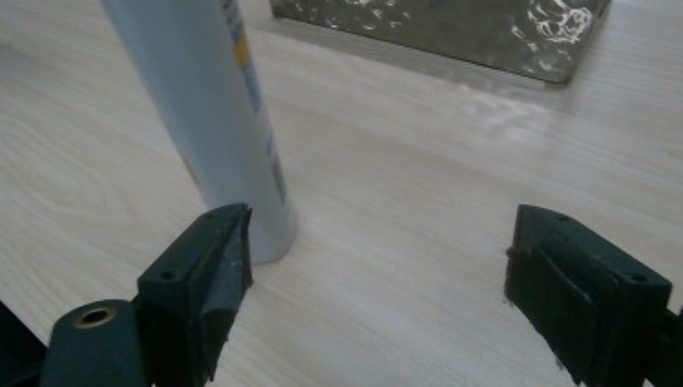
Say the depth of the spot at pixel (457, 327). -> 16.3 centimeters.
The spot at pixel (2, 292) from the spot at pixel (660, 33), distance? -> 44.8 centimeters.
What is the Euclidean distance between the spot at pixel (136, 24) and the spot at pixel (457, 327)? -> 15.4 centimeters.
Could you estimate how far the spot at pixel (415, 216) is from the camera? -> 20.2 centimeters.
Can you estimate how far the spot at pixel (415, 216) is from the spot at pixel (490, 20)? -> 14.6 centimeters.
Is it the case that the spot at pixel (490, 20) is closer to the camera than the spot at pixel (136, 24)? (Y/N) -> N.
For this image, is the spot at pixel (660, 33) less than 50 centimeters away from the camera? (Y/N) -> Y.
I want the one farther from the camera, the spot at pixel (203, 125) or the spot at pixel (2, 292). -> The spot at pixel (2, 292).
